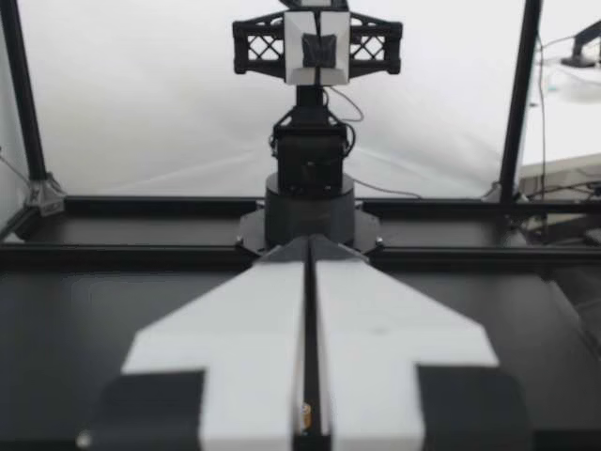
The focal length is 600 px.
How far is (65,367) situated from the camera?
57.8 cm

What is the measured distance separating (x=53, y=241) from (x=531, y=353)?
0.62m

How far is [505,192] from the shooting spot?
91.6 centimetres

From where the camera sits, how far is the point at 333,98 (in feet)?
2.97

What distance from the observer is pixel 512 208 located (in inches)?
35.00

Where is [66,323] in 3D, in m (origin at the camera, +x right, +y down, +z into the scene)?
(-0.271, 0.109, 0.641)

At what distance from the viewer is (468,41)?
2.811 feet

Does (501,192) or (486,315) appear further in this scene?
(501,192)

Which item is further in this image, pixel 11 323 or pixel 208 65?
pixel 208 65

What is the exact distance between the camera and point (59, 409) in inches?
20.88

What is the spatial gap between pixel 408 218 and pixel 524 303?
247 mm

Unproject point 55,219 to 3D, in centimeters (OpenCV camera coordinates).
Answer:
(-38.7, -0.4, 88.1)

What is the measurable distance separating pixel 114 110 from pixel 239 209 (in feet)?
0.79

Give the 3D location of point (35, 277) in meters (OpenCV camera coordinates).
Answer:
(-0.344, 0.067, 0.725)

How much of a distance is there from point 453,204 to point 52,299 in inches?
21.81

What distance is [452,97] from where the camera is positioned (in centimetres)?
89.2

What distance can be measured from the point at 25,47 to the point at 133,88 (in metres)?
0.16

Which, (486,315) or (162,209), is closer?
(486,315)

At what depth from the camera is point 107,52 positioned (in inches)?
34.10

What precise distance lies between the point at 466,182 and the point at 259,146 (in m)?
0.33

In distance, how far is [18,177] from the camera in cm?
89.3
